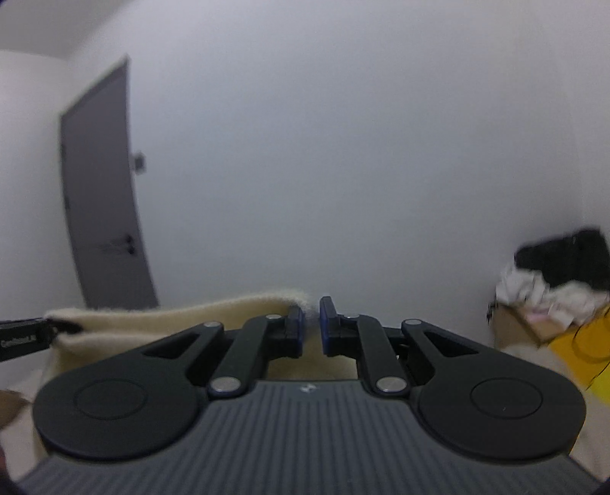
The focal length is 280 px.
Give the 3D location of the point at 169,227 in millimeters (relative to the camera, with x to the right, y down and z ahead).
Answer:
(-618, -71, 1106)

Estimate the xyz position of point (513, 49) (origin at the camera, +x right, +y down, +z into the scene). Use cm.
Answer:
(71.1, -69.2, 63.6)

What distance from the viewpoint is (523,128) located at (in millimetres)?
724

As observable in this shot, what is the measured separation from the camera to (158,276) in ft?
3.907

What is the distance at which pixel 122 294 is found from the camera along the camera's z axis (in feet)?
4.295

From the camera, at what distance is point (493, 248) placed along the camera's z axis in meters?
0.849

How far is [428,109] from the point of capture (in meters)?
0.785

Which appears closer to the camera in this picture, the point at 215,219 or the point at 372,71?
the point at 372,71

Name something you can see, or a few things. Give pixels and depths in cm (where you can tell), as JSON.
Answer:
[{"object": "cream garment", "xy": [172, 316]}, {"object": "yellow bag", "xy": [587, 343]}, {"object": "grey door", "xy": [103, 198], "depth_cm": 118.4}]

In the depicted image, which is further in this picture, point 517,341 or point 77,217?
point 77,217

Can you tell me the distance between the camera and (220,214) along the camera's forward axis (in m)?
1.033

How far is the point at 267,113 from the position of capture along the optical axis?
0.894 metres

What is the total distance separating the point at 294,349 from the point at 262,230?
94.4 cm

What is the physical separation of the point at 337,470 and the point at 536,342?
2.460ft

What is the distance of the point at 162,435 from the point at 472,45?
1.111m

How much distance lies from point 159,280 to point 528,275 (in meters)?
1.481

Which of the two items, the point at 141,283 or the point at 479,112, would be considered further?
the point at 141,283

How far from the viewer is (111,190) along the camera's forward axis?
3.795ft
